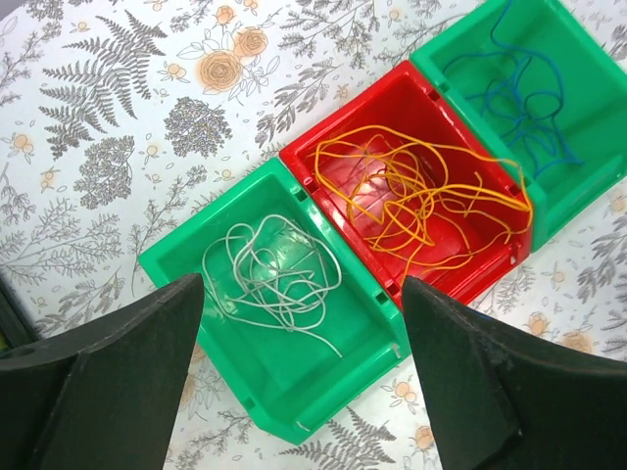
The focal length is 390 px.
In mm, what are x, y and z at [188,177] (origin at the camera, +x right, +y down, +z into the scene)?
(-106, -55, 348)

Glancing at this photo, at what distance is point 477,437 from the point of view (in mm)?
86

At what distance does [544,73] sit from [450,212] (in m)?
0.140

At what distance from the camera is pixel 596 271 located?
1.125ft

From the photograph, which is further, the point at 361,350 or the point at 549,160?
the point at 549,160

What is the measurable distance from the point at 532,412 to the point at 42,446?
84 millimetres

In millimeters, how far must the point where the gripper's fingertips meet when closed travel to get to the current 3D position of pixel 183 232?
142

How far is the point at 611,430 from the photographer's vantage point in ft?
0.175

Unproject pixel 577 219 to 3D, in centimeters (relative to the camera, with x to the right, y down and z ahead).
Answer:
(24.9, -1.7, 34.8)

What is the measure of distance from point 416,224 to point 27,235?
0.347 m

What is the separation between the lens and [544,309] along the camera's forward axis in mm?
338

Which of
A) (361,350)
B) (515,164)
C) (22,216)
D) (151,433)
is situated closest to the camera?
(151,433)

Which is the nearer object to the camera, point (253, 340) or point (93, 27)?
point (253, 340)

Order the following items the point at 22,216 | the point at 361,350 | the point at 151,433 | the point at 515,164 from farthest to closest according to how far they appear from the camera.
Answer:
the point at 22,216, the point at 361,350, the point at 515,164, the point at 151,433

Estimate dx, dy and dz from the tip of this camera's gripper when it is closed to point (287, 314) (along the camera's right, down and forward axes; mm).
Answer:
(-14, 48, 182)

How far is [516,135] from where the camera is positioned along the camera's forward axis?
1.162 feet

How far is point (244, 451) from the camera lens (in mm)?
322

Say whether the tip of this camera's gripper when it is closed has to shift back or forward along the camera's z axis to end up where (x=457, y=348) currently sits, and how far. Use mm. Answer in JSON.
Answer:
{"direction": "back", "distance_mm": 52}

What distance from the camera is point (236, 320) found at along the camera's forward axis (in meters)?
0.330

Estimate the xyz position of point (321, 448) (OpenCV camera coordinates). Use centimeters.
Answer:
(1.4, 17.8, 32.3)

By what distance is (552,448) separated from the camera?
64mm

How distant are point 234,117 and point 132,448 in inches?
12.20

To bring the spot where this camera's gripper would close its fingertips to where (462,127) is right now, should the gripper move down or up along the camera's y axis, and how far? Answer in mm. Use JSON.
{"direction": "up", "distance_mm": 97}

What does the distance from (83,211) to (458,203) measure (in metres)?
0.331

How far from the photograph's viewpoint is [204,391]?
32.7 cm

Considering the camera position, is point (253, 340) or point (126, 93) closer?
point (253, 340)

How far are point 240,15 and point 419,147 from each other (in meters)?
0.215
